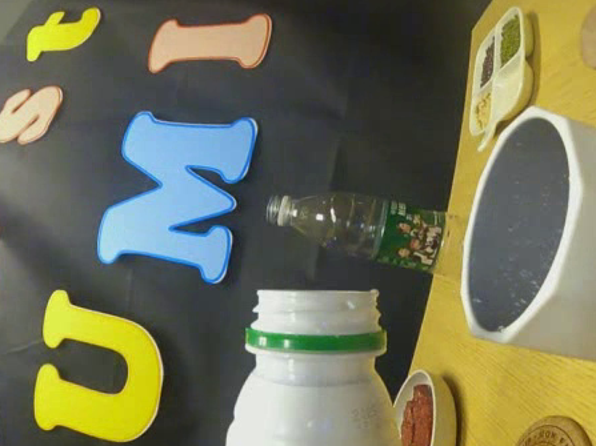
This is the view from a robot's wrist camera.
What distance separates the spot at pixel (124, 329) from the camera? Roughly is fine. approximately 76 cm
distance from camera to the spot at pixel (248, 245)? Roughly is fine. approximately 77 cm
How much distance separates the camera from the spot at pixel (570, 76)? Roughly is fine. approximately 28 cm
